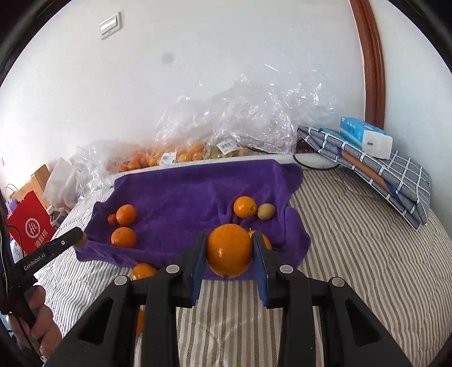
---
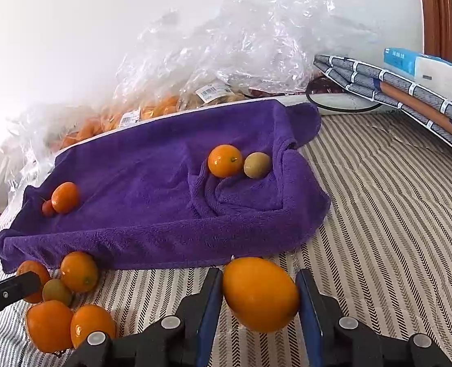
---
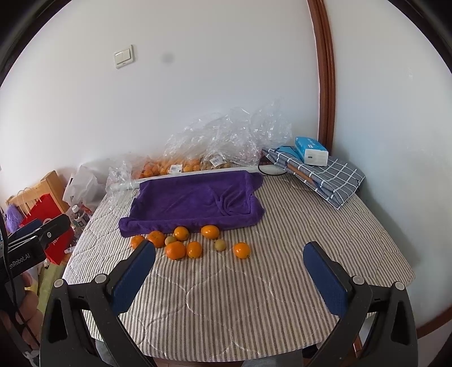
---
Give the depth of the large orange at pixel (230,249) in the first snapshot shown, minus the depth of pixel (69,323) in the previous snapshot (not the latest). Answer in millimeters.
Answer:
-25 mm
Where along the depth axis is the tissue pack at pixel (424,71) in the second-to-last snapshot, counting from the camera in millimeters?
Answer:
Roughly 237 mm
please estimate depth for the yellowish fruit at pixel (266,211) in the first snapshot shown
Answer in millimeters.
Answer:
Roughly 227 mm
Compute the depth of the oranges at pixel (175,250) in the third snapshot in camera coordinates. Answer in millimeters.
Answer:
Roughly 324 mm
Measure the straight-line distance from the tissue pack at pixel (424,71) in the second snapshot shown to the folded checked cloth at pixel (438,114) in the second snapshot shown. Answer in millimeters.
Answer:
Roughly 105 mm
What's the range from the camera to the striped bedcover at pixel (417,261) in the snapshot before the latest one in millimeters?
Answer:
Roughly 122 mm
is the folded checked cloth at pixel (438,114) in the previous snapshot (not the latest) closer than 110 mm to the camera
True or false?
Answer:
False
